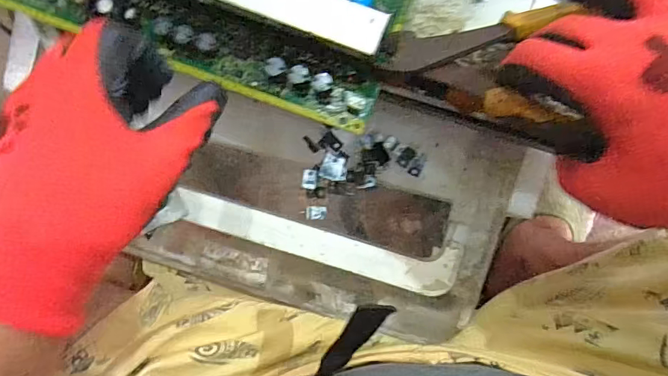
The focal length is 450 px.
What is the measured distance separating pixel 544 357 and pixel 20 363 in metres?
0.316

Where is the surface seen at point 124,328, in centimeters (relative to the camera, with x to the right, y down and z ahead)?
(-14.0, 9.3, 29.2)

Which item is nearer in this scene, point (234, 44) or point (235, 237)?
point (234, 44)

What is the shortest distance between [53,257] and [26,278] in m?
0.013

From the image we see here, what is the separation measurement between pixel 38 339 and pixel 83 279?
31mm

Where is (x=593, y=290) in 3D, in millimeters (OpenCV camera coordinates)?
(188, 75, 331)

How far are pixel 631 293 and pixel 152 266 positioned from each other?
1.183 ft

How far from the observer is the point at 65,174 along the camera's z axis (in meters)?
0.205

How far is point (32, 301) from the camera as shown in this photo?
19.2 cm

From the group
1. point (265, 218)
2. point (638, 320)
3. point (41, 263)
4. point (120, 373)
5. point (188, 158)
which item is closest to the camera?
point (41, 263)

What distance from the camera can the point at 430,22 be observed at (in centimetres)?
32.7

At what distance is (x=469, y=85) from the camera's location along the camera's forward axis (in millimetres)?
279

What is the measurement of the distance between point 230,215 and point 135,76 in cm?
14.9

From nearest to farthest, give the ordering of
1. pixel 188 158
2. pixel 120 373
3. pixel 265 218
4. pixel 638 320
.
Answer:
pixel 188 158, pixel 120 373, pixel 638 320, pixel 265 218

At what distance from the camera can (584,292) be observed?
0.335m

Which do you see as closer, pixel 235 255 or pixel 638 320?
pixel 638 320

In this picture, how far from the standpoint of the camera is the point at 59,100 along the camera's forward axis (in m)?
0.208

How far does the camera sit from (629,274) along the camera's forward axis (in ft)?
1.046

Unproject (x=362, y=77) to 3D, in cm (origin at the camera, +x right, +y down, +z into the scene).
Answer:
(1.9, -7.4, 30.2)

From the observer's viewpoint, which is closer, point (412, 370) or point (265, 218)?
point (412, 370)

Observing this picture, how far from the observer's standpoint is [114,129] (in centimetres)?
21.7

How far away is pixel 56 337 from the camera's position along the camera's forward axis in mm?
201
